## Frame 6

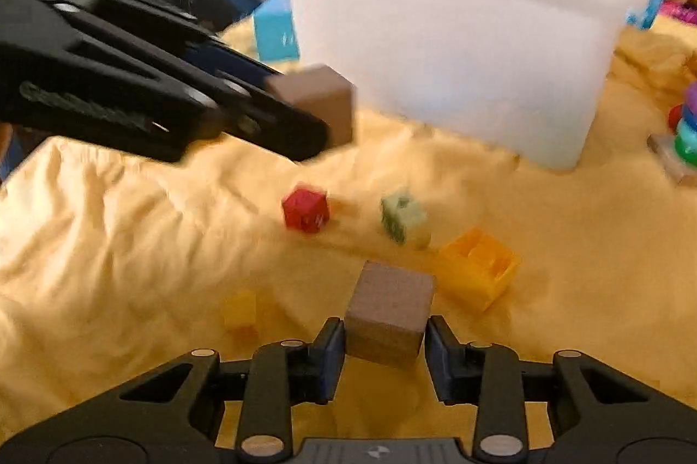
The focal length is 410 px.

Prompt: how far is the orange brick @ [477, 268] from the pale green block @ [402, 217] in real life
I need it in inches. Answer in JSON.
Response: {"result_in": 2.0}

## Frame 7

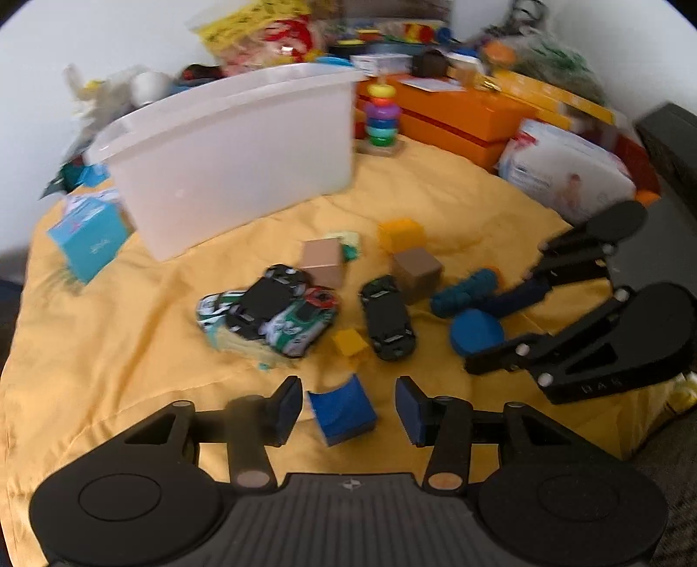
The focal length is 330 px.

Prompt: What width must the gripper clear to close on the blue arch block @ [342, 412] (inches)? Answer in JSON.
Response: {"result_in": 1.2}

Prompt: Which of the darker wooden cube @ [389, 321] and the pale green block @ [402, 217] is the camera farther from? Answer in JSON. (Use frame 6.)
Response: {"result": "pale green block"}

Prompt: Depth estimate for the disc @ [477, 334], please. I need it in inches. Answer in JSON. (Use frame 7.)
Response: {"result_in": 7.8}

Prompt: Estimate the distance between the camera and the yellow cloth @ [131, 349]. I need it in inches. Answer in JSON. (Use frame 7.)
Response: {"result_in": 8.1}

